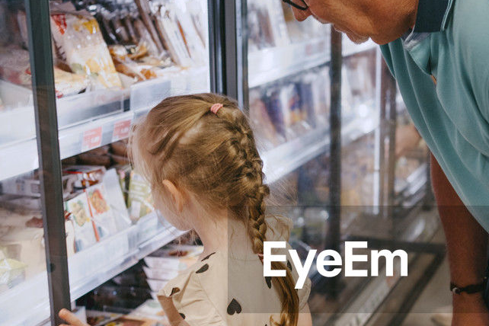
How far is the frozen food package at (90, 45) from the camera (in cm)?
195.3
